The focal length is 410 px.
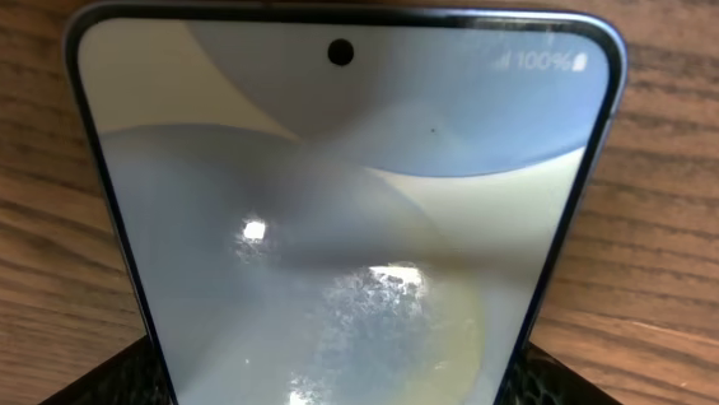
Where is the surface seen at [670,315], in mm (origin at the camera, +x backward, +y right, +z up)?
(-96, 71, -26)

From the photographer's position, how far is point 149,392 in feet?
0.260

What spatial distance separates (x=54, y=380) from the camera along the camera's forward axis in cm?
10.8

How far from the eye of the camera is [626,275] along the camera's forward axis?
0.090m

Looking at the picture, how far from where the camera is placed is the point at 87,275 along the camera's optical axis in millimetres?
88

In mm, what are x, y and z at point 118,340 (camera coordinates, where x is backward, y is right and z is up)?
(-100, -60, -35)

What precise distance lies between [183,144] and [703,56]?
0.267 ft

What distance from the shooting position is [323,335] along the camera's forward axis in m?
0.078

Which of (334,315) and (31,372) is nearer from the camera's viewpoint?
(334,315)

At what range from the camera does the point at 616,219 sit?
8.2cm

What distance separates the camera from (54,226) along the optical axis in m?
0.081

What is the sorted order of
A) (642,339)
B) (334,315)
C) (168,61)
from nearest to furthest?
(168,61)
(334,315)
(642,339)

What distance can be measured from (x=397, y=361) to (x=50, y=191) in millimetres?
75

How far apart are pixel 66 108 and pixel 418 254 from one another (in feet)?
0.213

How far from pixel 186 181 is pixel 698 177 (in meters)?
0.090

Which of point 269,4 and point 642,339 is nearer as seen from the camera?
point 269,4

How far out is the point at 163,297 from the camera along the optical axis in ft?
0.243

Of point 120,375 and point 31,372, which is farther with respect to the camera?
point 31,372

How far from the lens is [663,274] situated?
0.089 meters

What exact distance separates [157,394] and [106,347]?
30mm

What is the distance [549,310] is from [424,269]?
0.042 meters

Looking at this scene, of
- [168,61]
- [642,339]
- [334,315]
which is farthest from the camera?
[642,339]

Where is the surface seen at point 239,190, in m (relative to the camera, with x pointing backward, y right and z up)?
(-0.064, -0.019, 0.002)
